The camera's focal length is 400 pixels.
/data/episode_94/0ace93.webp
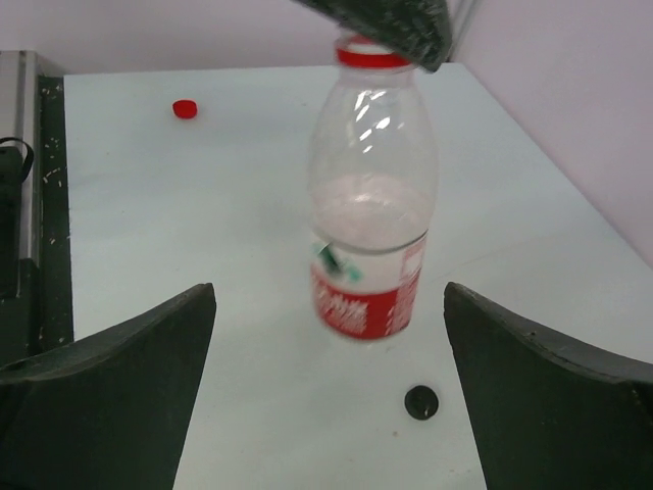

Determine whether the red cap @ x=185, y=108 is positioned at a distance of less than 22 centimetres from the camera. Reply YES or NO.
NO
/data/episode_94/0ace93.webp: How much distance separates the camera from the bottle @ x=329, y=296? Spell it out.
twenty centimetres
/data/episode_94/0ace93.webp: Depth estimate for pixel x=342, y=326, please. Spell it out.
twenty-one centimetres
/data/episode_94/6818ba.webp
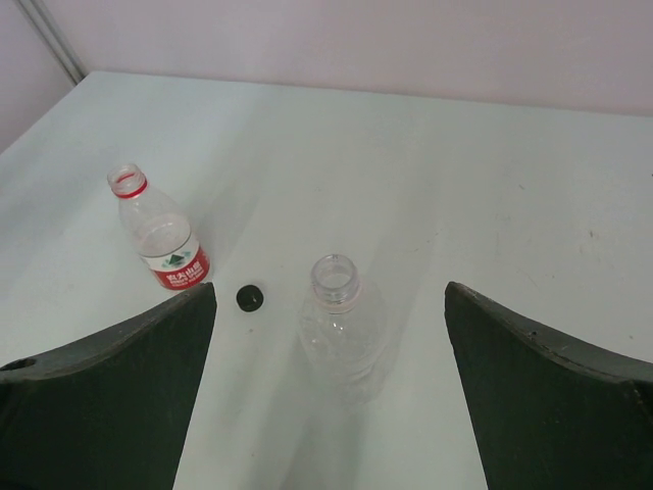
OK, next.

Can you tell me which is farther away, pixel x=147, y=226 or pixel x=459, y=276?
pixel x=459, y=276
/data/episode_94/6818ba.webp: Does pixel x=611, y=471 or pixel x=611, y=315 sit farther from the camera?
pixel x=611, y=315
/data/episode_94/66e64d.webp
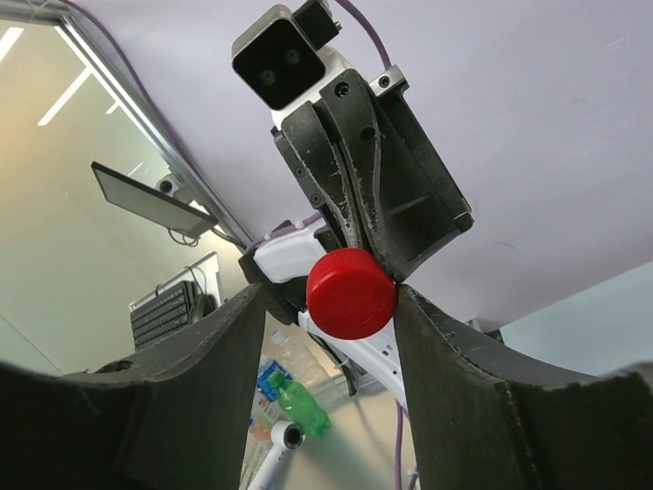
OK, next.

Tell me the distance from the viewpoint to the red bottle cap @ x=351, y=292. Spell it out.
thirteen centimetres
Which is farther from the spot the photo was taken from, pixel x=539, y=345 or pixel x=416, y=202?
pixel x=539, y=345
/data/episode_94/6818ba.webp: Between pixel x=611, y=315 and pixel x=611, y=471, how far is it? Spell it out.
forty-two centimetres
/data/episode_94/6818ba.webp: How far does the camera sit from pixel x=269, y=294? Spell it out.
forty-six centimetres
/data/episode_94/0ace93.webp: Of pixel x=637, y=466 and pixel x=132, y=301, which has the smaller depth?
pixel x=637, y=466
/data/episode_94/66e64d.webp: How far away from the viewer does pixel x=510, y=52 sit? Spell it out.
sixty-one centimetres
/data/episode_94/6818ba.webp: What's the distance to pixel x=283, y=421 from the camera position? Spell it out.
thirty-eight centimetres
